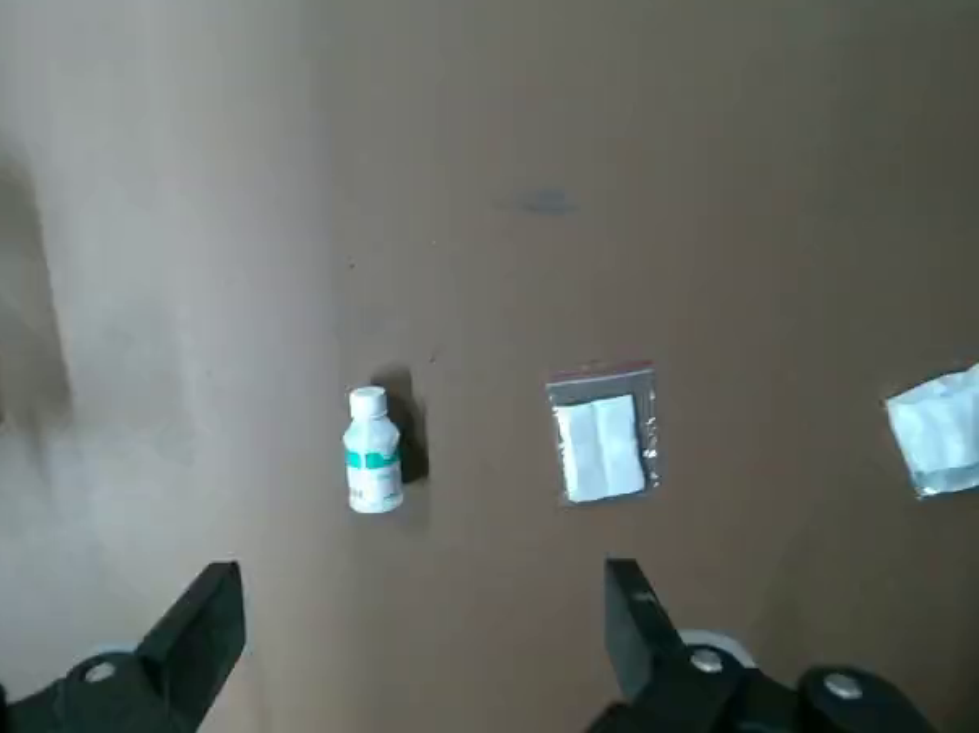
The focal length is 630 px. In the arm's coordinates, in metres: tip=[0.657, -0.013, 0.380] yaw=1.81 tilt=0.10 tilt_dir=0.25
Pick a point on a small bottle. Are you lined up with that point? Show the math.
Small bottle: pixel (372, 453)
Where the gripper would land: (453, 316)
Gap right in the picture ~ -0.065 m
Gap up in the picture ~ -0.106 m
Picture right, in the arm's axes = (cos(yaw), sin(yaw)) = (cos(1.81), sin(1.81)) = (-0.237, 0.972)
Picture up, in the arm's axes = (-sin(yaw), cos(yaw)) = (-0.972, -0.237)
Move = gap right * picture right + gap up * picture up = -0.065 * (-0.237, 0.972) + (-0.106) * (-0.972, -0.237) = (0.118, -0.038) m
New position = tip + move = (0.657, -0.013) + (0.118, -0.038) = (0.775, -0.051) m
Distance to move = sqrt(0.118**2 + (-0.038)**2) = 0.124 m
Lined up (within 0.02 m)? 0.124 >= 0.02, so no
